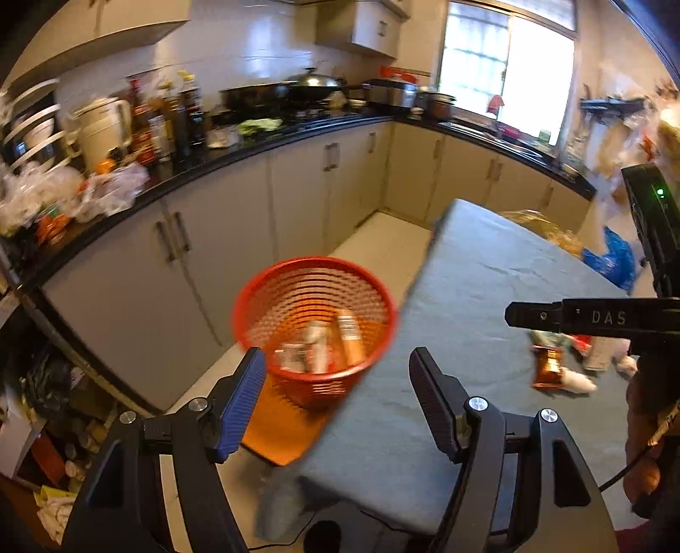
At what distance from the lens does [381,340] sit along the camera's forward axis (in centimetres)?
29.9

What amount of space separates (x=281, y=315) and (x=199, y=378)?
78.1 cm

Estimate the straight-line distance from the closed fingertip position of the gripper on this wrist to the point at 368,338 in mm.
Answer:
263

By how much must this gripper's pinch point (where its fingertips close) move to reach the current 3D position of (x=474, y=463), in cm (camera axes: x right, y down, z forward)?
(3.6, 1.3, -8.1)

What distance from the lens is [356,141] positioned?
3.965 feet

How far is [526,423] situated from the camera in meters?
0.064

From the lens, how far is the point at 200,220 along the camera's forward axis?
25.94 inches

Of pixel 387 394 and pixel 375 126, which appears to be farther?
pixel 375 126

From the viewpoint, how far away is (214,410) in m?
0.073

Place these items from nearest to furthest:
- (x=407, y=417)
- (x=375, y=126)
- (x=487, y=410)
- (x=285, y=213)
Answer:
(x=487, y=410), (x=407, y=417), (x=285, y=213), (x=375, y=126)

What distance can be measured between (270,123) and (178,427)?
1.003 m

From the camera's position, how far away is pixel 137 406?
0.639 meters

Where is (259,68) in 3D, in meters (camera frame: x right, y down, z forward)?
(-0.424, -1.144, 0.995)

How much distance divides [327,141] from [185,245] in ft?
2.411

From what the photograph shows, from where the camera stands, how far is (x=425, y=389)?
0.305 feet

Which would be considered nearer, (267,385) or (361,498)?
(361,498)

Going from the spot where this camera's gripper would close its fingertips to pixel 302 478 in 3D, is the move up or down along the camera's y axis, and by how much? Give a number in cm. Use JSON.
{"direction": "down", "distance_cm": 14.6}

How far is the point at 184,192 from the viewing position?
569 millimetres

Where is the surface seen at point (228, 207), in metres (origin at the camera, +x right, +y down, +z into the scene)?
(-0.338, -0.232, 0.734)

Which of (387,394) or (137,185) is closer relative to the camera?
(387,394)

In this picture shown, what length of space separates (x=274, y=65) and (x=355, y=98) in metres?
0.710

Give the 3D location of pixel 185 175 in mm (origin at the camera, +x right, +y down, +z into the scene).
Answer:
(-388, -272, 539)

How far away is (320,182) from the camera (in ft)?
3.642

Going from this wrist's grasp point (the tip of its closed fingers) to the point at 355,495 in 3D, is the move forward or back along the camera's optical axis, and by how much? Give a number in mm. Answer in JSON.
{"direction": "forward", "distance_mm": 46}

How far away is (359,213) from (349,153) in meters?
0.512

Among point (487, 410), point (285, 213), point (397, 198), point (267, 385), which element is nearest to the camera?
point (487, 410)

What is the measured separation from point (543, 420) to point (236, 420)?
10.6 centimetres
